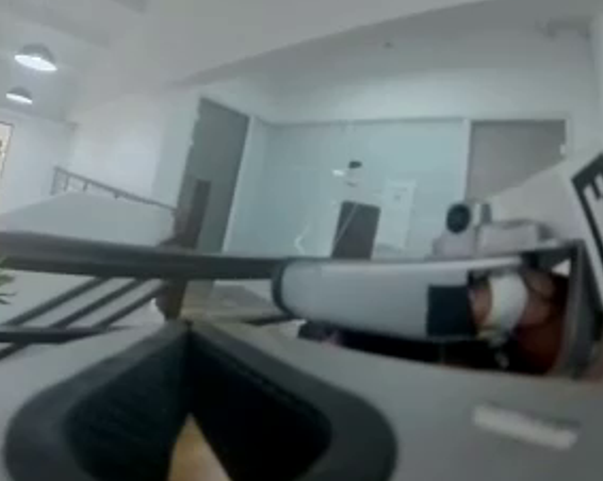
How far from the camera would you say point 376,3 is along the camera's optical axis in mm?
1682

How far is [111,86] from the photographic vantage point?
409.9 cm

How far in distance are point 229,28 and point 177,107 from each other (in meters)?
1.646

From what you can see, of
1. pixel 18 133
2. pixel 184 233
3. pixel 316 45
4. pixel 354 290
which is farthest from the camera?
pixel 18 133

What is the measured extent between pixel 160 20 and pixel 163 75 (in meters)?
1.012

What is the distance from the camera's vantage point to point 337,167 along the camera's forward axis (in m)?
4.443

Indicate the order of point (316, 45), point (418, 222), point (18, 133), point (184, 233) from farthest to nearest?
point (18, 133) > point (418, 222) > point (184, 233) > point (316, 45)

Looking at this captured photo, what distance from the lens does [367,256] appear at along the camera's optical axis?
6.280 ft

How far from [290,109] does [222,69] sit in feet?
7.325

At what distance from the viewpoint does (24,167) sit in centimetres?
500.7

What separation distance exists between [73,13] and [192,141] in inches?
129.85

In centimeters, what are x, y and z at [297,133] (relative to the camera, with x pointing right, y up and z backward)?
(-0.9, 159.8, -479.2)

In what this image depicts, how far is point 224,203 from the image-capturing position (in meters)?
4.813

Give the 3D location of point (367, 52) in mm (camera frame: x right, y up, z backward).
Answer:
(1015, 2394, -3978)

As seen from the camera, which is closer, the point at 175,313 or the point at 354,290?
the point at 354,290

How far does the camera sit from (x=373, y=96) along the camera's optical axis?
4.037 meters

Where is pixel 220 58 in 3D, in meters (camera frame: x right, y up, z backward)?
(-0.634, 1.619, -2.518)

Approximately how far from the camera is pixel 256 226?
5136 mm

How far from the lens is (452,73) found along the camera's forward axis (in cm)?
351.2

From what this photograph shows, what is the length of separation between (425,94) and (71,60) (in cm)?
642.1

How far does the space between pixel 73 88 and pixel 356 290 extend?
7539 mm

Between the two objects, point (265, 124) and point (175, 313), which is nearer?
point (175, 313)
